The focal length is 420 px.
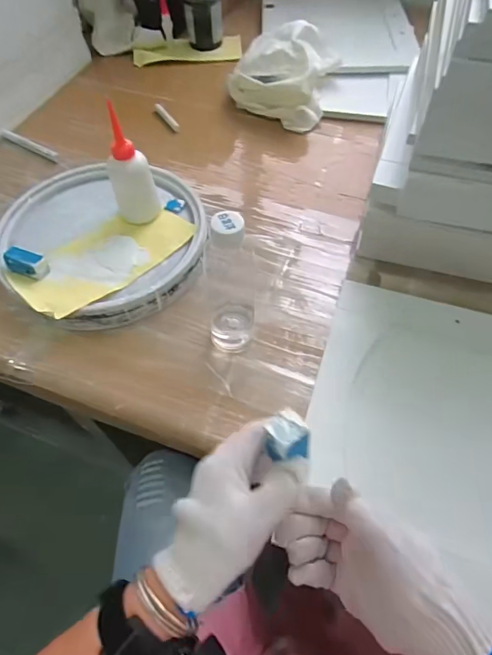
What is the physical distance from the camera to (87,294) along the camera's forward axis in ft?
1.760

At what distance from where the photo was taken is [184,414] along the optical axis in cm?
48.9

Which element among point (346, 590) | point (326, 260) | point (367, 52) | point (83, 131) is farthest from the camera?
point (367, 52)

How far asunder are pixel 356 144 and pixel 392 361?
439 mm

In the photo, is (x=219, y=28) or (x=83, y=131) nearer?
(x=83, y=131)

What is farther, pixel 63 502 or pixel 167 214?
pixel 63 502

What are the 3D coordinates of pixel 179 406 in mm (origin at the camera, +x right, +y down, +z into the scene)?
(-79, 93, 496)

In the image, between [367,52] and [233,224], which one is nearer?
[233,224]

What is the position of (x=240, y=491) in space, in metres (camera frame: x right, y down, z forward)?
(-0.004, 0.120, 0.306)

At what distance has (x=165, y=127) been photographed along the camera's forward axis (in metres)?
0.786

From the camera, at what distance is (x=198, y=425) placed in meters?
0.481

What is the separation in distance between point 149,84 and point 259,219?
0.473 metres

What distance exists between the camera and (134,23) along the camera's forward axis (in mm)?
973

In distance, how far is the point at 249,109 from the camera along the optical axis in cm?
80.2

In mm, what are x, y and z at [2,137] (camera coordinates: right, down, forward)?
(-445, -347, 767)

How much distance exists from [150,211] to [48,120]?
37.5 cm

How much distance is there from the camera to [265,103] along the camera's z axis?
784mm

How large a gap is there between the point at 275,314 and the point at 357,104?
560 millimetres

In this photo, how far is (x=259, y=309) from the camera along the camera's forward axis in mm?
559

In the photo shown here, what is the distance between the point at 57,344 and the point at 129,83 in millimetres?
635

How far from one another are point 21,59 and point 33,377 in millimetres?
613

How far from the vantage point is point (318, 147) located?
764 millimetres

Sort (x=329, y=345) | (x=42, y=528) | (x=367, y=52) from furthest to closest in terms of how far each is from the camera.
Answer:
(x=42, y=528)
(x=367, y=52)
(x=329, y=345)
